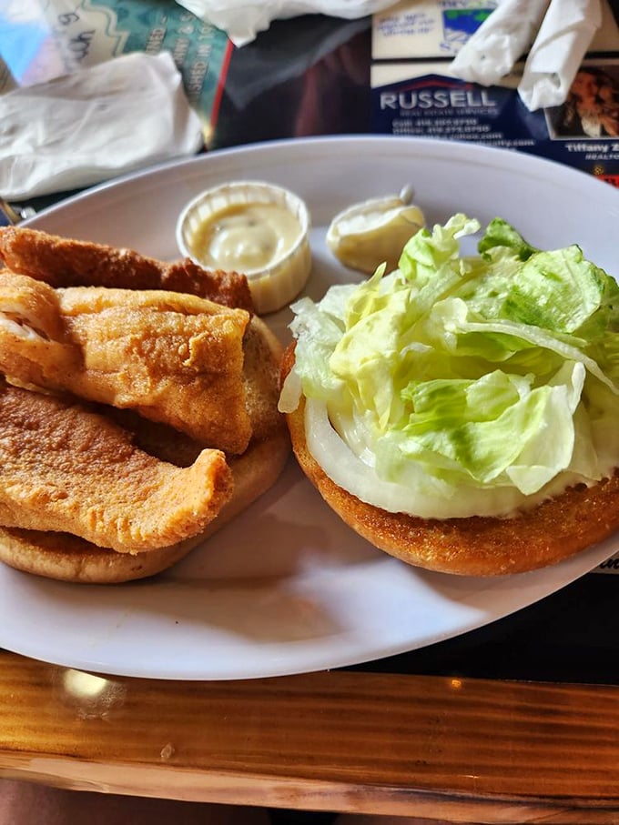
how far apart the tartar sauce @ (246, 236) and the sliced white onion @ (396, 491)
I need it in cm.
~14.9 cm
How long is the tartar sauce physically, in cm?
~4.4 cm
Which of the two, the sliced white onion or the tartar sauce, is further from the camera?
the tartar sauce
